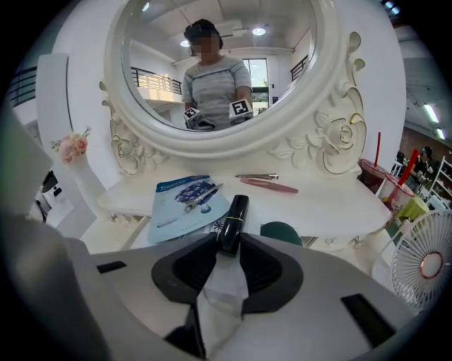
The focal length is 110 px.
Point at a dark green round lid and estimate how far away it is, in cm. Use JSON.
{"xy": [281, 231], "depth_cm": 10.4}
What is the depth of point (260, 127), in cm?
15.5
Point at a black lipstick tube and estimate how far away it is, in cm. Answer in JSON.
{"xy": [233, 218], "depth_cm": 12.1}
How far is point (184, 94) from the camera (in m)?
0.602
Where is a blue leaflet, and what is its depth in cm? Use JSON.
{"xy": [188, 201], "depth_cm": 16.1}
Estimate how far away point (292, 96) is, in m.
0.125
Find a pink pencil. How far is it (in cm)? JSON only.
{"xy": [268, 185], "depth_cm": 18.3}
